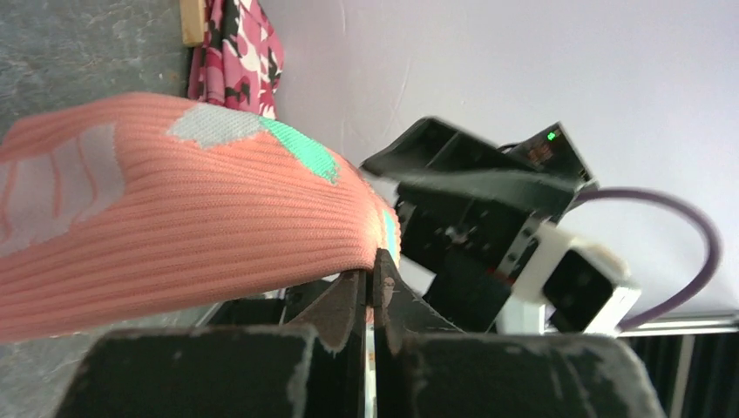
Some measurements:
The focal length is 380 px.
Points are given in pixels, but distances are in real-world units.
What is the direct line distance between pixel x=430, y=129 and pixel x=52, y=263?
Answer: Around 195mm, point to point.
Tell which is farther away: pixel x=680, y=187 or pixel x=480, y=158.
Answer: Pixel x=680, y=187 is deeper.
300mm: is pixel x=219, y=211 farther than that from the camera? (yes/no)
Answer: No
